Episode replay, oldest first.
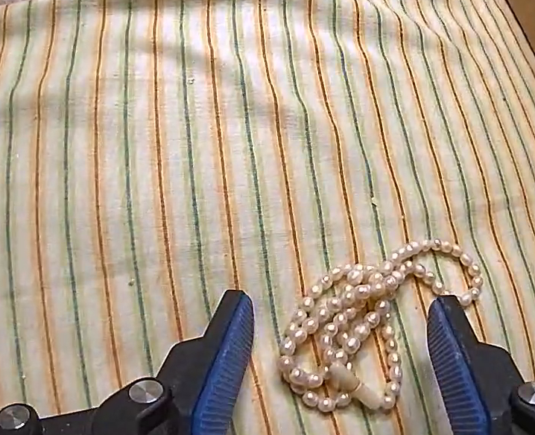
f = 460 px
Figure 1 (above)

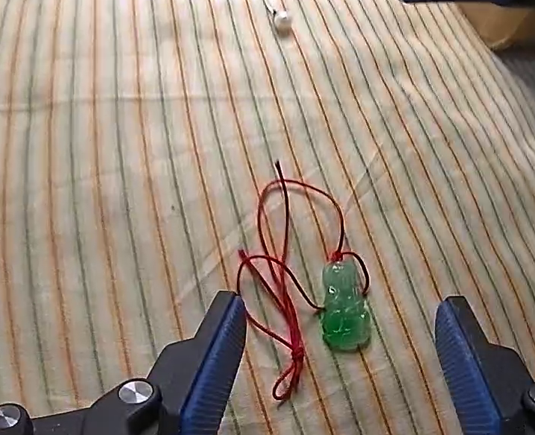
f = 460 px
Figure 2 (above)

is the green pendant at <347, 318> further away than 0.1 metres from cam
yes

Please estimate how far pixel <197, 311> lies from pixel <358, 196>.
approximately 0.076 metres

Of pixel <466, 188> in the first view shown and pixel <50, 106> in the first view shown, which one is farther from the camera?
pixel <466, 188> in the first view shown

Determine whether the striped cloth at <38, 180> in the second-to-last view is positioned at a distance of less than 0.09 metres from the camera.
no

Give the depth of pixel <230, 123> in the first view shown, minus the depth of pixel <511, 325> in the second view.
-0.024 metres

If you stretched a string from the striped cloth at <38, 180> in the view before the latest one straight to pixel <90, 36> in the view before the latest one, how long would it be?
approximately 0.053 metres

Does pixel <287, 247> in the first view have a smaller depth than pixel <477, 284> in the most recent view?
yes

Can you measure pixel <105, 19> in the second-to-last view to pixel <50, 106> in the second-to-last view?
approximately 0.037 metres

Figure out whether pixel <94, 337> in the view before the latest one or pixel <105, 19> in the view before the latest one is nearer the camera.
pixel <94, 337> in the view before the latest one

